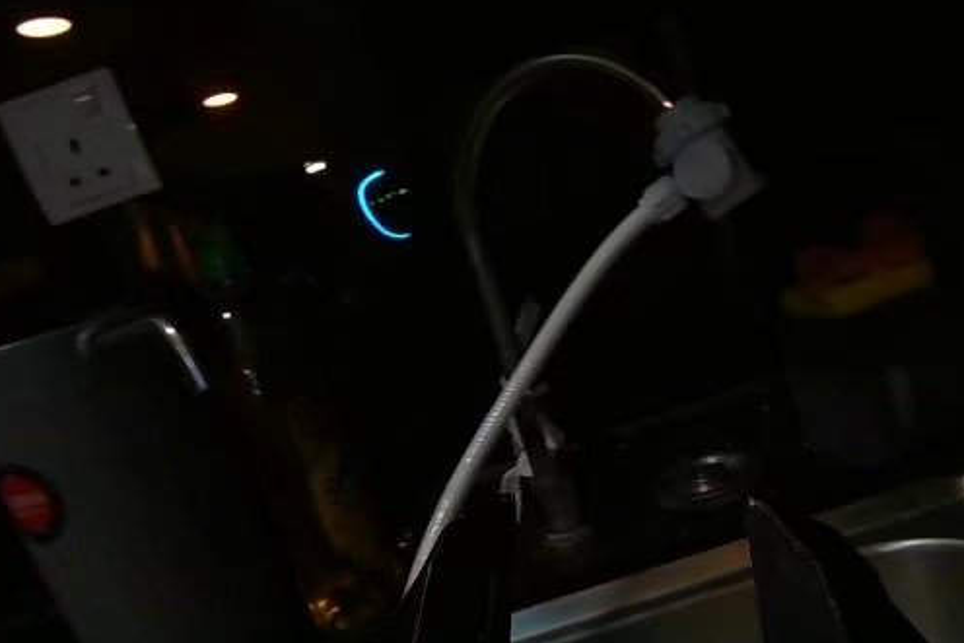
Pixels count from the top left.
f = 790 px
Question: Tap the faucet on its right side, camera view. Does the faucet end up closer or farther, relative to the wall socket?
Answer: closer

Question: Trimming a strip off just one side edge, which side, right or left, would you crop to cut out the wall socket but keep the faucet?
Answer: left

